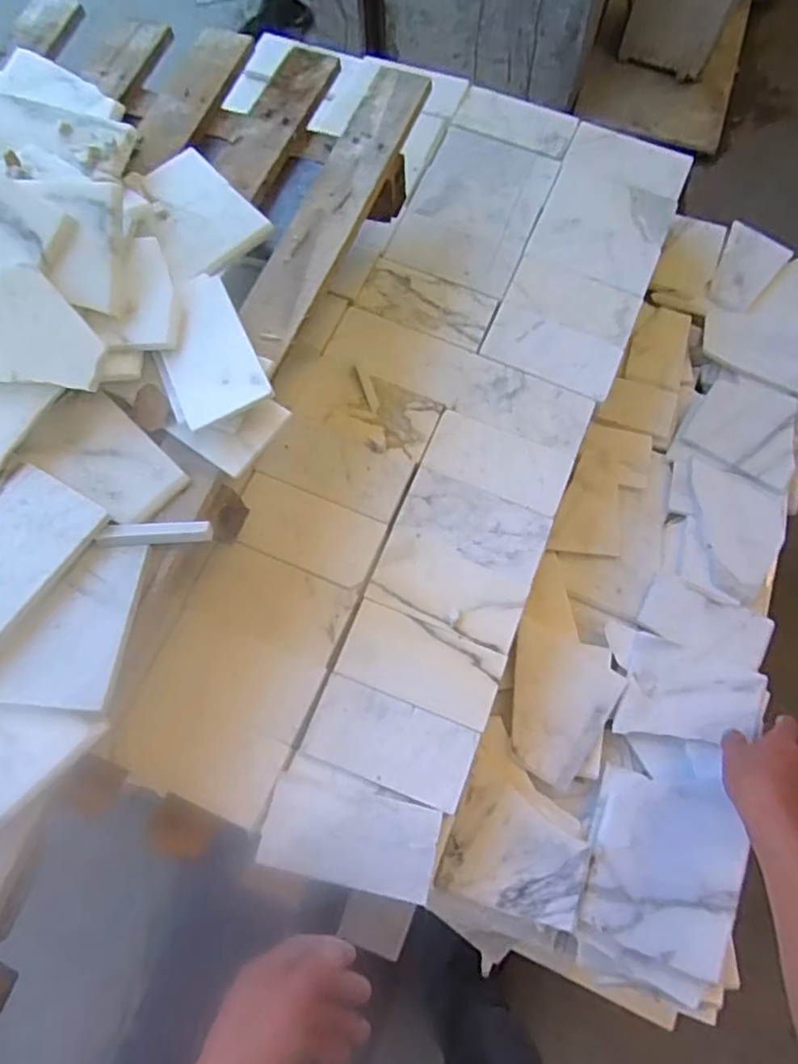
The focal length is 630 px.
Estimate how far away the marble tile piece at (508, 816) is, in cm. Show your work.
Edges: (499, 718), (443, 890)
Real size: about 18.3 cm
Size in the image = sqrt((499 - 443)^2 + (890 - 718)^2) = 181 px
Depth = focal length * real size / size in the image = 630 * 18.3 / 181 = 63.7 cm
